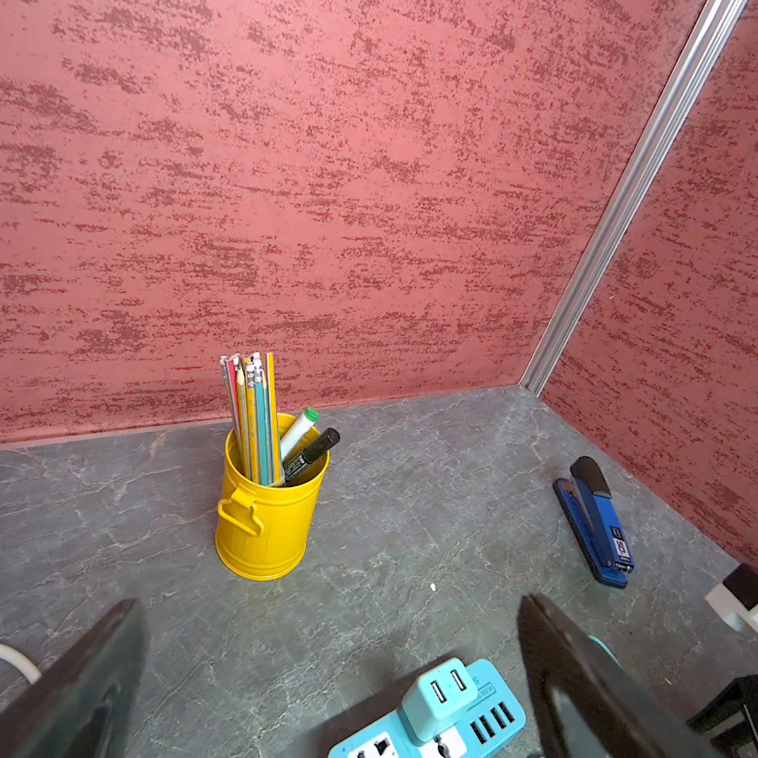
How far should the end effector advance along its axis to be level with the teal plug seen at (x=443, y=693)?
The teal plug seen at (x=443, y=693) is 4.0 inches ahead.
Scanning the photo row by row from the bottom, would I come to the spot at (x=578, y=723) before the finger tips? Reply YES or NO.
YES.
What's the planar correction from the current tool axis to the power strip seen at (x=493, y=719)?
The in-plane displacement from the gripper axis to the power strip seen at (x=493, y=719) amounts to 4.8 inches right and 10.7 inches down.
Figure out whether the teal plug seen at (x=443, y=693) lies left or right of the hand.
The teal plug seen at (x=443, y=693)? right.
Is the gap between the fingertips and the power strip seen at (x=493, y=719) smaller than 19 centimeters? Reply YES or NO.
NO
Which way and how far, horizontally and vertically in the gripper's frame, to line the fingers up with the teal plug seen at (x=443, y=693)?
The in-plane displacement from the gripper axis to the teal plug seen at (x=443, y=693) amounts to 3.0 inches right and 8.6 inches down.
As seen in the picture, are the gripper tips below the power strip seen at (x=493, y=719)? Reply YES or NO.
NO.
